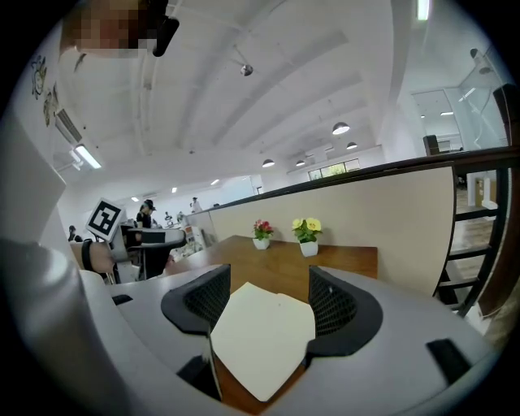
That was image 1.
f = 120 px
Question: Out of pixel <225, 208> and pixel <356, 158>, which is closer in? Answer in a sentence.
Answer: Between pixel <225, 208> and pixel <356, 158>, the lens is nearest to pixel <225, 208>.

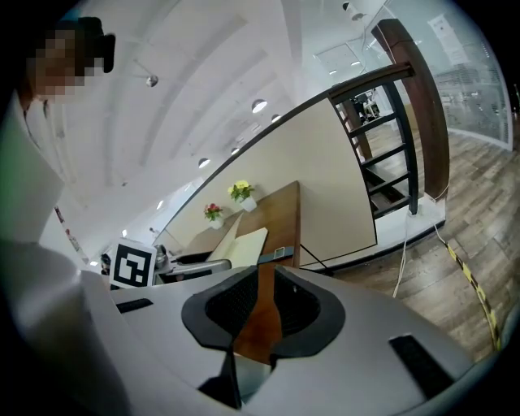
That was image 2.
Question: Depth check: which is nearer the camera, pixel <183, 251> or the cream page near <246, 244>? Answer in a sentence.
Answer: In the depth comparison of pixel <183, 251> and the cream page near <246, 244>, the closer one is the cream page near <246, 244>.

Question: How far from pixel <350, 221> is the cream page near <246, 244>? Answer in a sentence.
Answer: The estimated distance from pixel <350, 221> to the cream page near <246, 244> is 57.9 centimeters.

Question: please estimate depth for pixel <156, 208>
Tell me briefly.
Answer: The camera depth at pixel <156, 208> is 375.7 centimeters.

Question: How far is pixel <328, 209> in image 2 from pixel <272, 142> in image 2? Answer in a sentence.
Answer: The segment joining pixel <328, 209> in image 2 and pixel <272, 142> in image 2 has a length of 42.9 centimeters.

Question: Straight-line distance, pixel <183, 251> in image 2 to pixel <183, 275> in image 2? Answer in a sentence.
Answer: A string stretched from pixel <183, 251> in image 2 to pixel <183, 275> in image 2 would measure 86.1 centimeters.

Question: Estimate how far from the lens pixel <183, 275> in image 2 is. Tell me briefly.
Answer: The camera depth at pixel <183, 275> in image 2 is 15.0 centimeters.

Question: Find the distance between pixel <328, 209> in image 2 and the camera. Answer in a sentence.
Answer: From the lens, pixel <328, 209> in image 2 is about 59.6 centimeters away.

